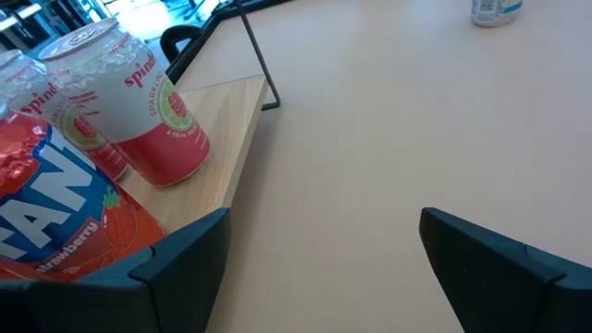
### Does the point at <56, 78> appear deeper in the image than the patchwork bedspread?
not found

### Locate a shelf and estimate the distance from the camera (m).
<222, 120>, 0.32 metres

